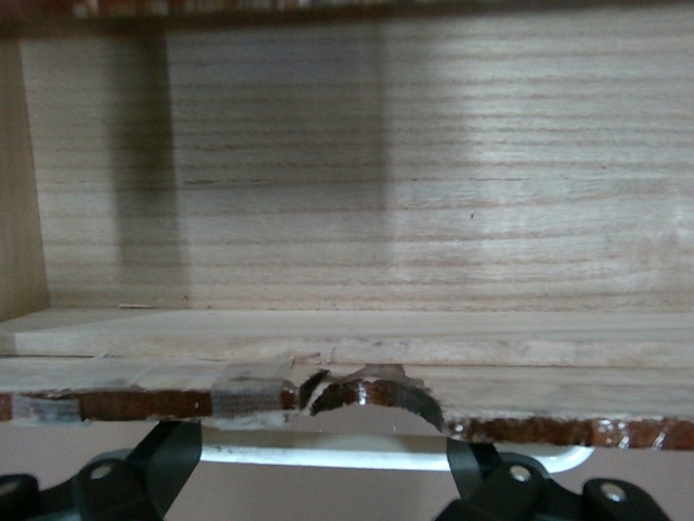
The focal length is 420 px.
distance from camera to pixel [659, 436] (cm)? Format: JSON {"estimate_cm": 9.2}
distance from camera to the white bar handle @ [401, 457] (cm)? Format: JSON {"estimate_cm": 15.6}
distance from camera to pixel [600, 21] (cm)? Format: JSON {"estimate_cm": 15.9}
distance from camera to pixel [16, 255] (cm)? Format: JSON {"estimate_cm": 17.4}
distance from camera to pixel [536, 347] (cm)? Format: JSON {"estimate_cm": 12.6}
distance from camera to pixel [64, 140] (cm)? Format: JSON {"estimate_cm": 18.1}
